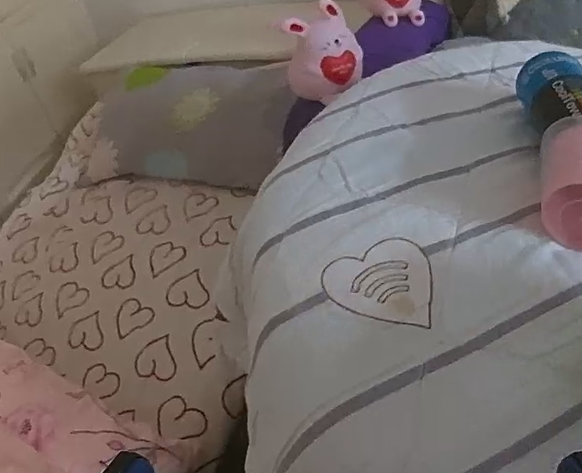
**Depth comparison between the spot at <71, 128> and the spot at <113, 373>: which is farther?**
I'd go with the spot at <71, 128>.

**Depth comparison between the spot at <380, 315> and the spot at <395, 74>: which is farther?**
I'd go with the spot at <395, 74>.

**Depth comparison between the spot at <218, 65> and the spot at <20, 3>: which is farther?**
I'd go with the spot at <20, 3>.

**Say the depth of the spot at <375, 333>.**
Around 0.249 m.

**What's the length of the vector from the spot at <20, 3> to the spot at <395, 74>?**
Around 1.690 m.

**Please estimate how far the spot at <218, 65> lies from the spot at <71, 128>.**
That's roughly 0.930 m.

